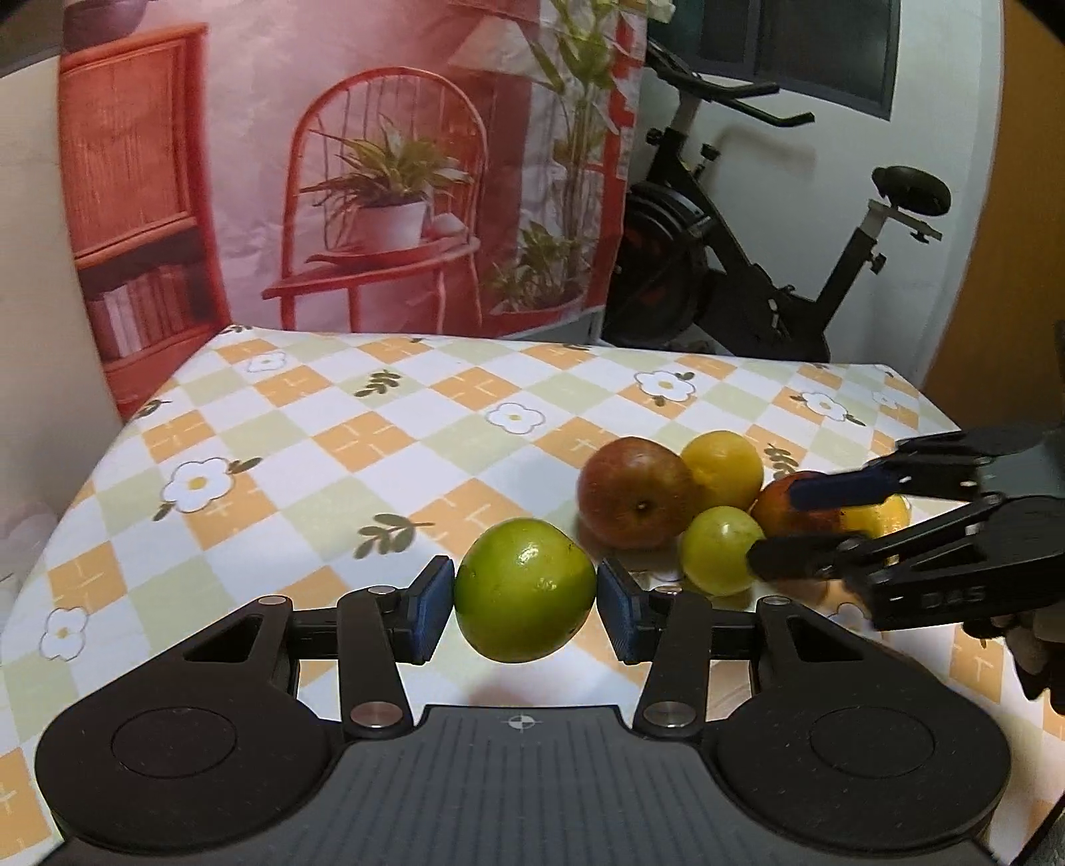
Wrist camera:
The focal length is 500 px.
A robot ignoring depth compares the image sizes of the smaller yellow-green round fruit at pixel (x=723, y=557) and the round green fruit at pixel (x=524, y=590). Would it overestimate or underestimate the true size of the round green fruit at pixel (x=524, y=590) relative to the smaller yellow-green round fruit at pixel (x=723, y=557)? -> overestimate
If the round green fruit at pixel (x=524, y=590) and the brownish-red apple swapped places, would the round green fruit at pixel (x=524, y=590) look smaller to the camera afterward? -> yes
To push the round green fruit at pixel (x=524, y=590) toward the yellow lemon, which side of the round green fruit at pixel (x=524, y=590) does my hand go on, right or left, from the camera's view? -> left
On a mirror-reversed display of this view, which side of the yellow lemon would the round green fruit at pixel (x=524, y=590) show up on, right or left? -> right
Suppose a robot must pull the yellow-orange round citrus, not push it, so it ends up further off-centre in the image. Which side of the yellow-orange round citrus should the gripper hold, left or right? -> right
Swinging the camera to the right, is the smaller yellow-green round fruit at pixel (x=723, y=557) lost from view earlier or later than the middle of the current shot? -> later
